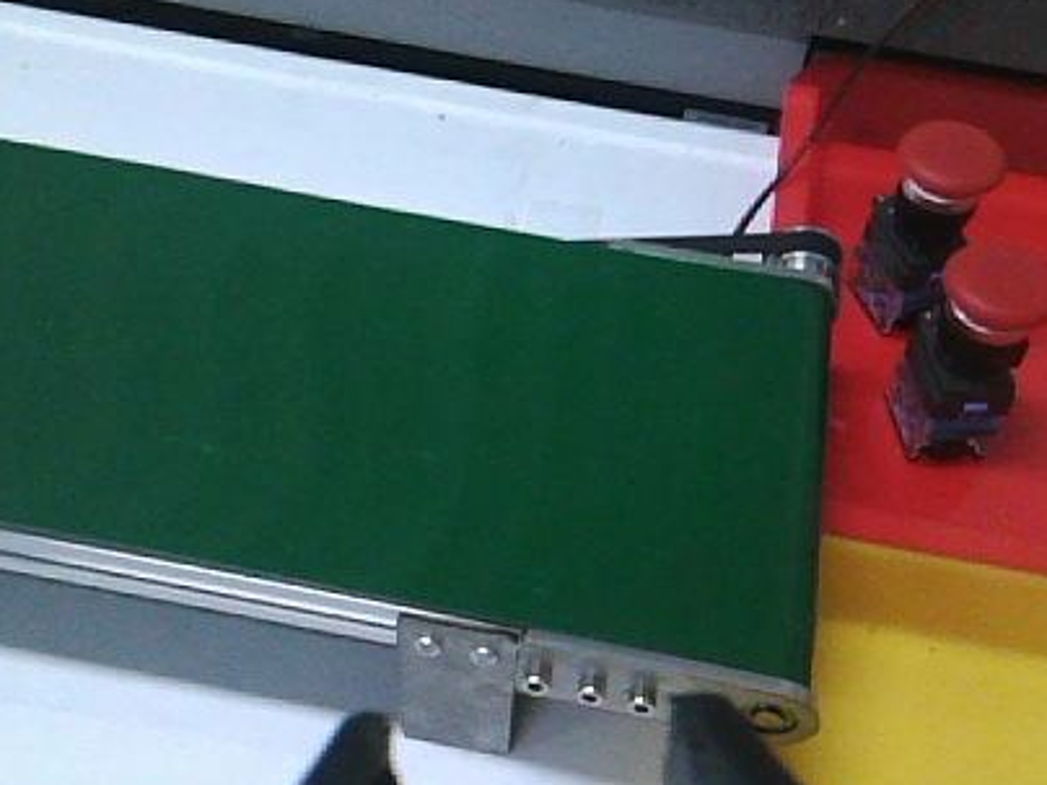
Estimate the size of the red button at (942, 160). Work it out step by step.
Physical size ~ 3.5 cm
Opposite edges: (900, 160), (1004, 160)
Size in the image = 1004 - 900 = 104 px
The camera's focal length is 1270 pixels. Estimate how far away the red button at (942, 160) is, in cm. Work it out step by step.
Depth = focal length * physical size / size in the image = 1270 * 3.5 / 104 = 42.7 cm
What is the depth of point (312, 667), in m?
0.406
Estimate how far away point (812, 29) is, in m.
0.528
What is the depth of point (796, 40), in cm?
54.1
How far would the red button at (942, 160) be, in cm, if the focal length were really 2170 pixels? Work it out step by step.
Depth = focal length * physical size / size in the image = 2170 * 3.5 / 104 = 73.0 cm
